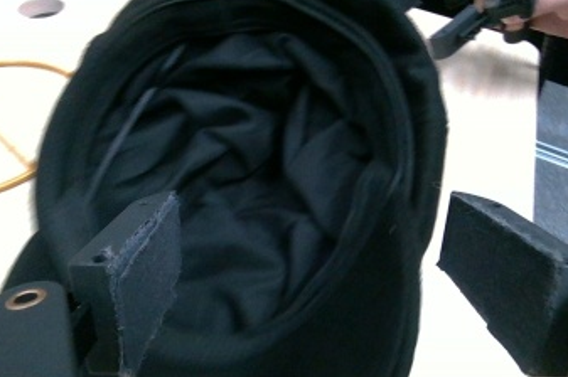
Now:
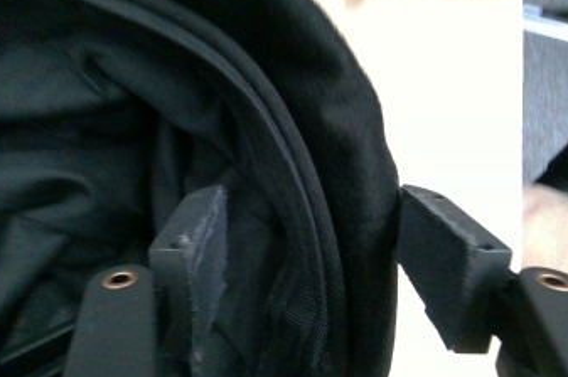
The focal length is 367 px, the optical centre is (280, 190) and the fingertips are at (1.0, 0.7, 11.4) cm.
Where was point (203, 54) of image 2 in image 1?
[353, 37]
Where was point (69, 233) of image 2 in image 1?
[230, 145]
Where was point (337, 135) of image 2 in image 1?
[415, 81]
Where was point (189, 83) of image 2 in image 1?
[332, 63]
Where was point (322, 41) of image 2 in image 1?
[414, 39]
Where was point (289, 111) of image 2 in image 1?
[394, 68]
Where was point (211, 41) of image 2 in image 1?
[358, 32]
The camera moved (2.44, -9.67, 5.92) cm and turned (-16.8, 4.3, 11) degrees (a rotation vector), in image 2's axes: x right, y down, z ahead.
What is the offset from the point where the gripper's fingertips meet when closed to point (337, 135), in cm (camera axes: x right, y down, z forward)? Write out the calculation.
Same point in image 1: (415, 81)
Lens distortion: small
Without the rotation = (415, 81) rotated by (16.8, -4.3, -11) degrees = (366, -72)
Shift in y = -72 - 135 = -207 px
Pixels from centre = -72 - 190 = -262 px
Depth = (focal length * move down - pixels from centre * move ahead) / shift = (367 * (-9.67) - (-262) * 5.92) / (-207) = (-3548.89 - (-1551.04)) / (-207) = -1997.85 / (-207) = 9.7 cm
Right of the camera = (x - centre x) * depth / focal length = (337 - 280) * 9.7 / 367 = 1.5 cm
Down from the camera = (y - centre y) * depth / focal length = (135 - 190) * 9.7 / 367 = -1.5 cm
Offset = (right, down, depth) - fingertips = (1.5, -1.5, 9.7) - (1.0, 0.7, 11.4) = (0.5, -2.2, -1.7) cm
Between the fingers? no
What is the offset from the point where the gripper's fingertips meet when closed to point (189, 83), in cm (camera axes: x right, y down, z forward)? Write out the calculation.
Same point in image 1: (332, 63)
Lens distortion: small
Without the rotation = (332, 63) rotated by (16.8, -4.3, -11) degrees = (270, -80)
Shift in y = -80 - 83 = -163 px
Pixels from centre = -80 - 190 = -270 px
Depth = (focal length * move down - pixels from centre * move ahead) / shift = (367 * (-9.67) - (-270) * 5.92) / (-163) = (-3548.89 - (-1598.4)) / (-163) = -1950.49 / (-163) = 12.0 cm
Right of the camera = (x - centre x) * depth / focal length = (189 - 280) * 12.0 / 367 = -3.0 cm
Down from the camera = (y - centre y) * depth / focal length = (83 - 190) * 12.0 / 367 = -3.5 cm
Offset = (right, down, depth) - fingertips = (-3.0, -3.5, 12.0) - (1.0, 0.7, 11.4) = (-4.0, -4.2, 0.6) cm
Between the fingers? no
